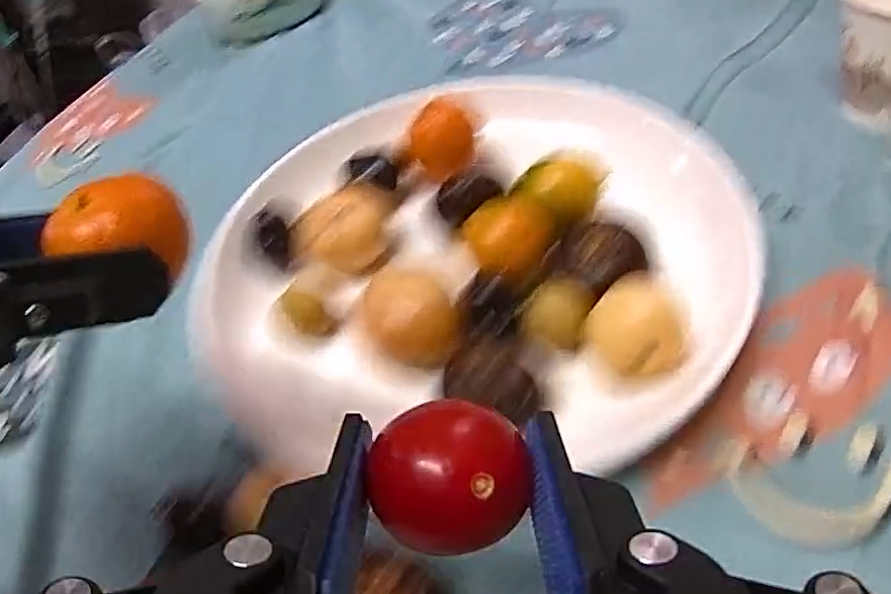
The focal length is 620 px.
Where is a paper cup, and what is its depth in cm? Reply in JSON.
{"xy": [883, 60], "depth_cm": 28.7}
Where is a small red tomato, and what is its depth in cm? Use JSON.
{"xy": [448, 475], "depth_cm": 10.2}
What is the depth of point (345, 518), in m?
0.089
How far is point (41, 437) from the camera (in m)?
0.268
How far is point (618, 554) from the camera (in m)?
0.077
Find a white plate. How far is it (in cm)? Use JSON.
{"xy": [702, 199], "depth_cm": 27.5}
